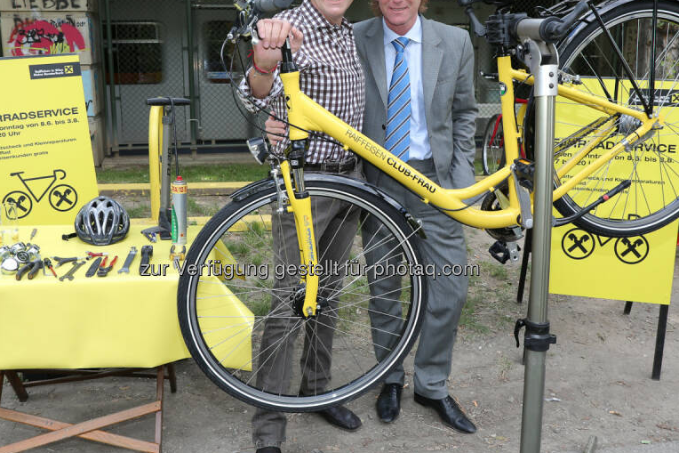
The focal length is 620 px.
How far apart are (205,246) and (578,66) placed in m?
2.08

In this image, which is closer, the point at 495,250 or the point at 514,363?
the point at 495,250

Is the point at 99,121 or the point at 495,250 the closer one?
the point at 495,250

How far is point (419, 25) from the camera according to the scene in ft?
9.29

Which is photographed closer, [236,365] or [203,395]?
[236,365]

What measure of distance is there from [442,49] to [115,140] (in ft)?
26.6

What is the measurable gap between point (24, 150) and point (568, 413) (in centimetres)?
360

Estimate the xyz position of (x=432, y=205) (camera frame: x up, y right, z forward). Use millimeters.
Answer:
(89, 380, 2562)

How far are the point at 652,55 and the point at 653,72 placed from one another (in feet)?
0.31

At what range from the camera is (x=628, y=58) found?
5.49 m

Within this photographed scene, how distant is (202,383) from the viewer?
3417 mm

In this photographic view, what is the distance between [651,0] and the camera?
2.54 m

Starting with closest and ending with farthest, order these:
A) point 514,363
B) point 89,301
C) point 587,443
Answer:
point 89,301 → point 587,443 → point 514,363

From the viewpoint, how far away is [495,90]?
1096cm

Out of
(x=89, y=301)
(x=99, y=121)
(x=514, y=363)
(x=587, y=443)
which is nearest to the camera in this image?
(x=89, y=301)

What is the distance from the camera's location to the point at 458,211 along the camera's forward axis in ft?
8.36

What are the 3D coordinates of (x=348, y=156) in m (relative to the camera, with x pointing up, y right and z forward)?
(0.31, 0.04, 2.69)

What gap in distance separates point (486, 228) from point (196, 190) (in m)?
5.40

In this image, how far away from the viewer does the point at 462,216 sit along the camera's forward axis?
8.39 ft

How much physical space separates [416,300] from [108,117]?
8.54m

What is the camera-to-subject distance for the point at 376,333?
3.08 m

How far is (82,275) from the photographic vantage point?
2.49 metres

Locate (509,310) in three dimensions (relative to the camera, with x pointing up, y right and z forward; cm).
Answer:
(-60, 123, 457)
